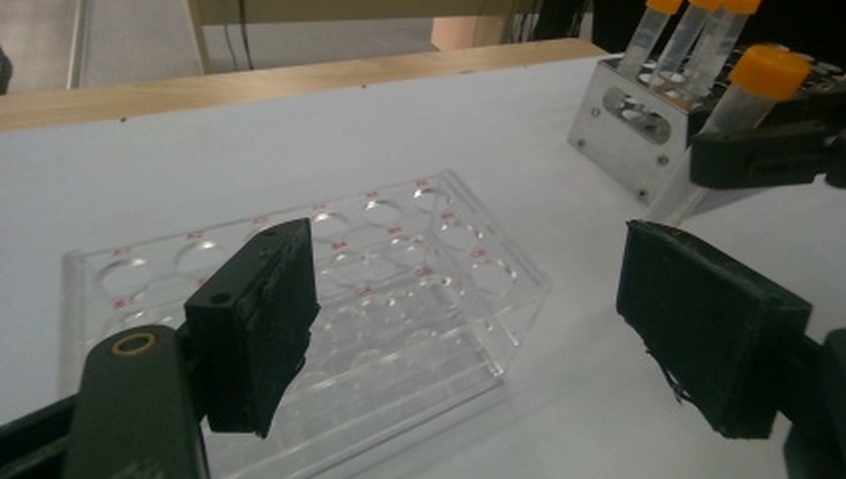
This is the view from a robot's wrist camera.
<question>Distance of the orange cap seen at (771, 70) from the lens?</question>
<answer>approx. 15.0 centimeters</answer>
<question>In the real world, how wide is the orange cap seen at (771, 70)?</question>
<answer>approx. 2.1 centimeters</answer>
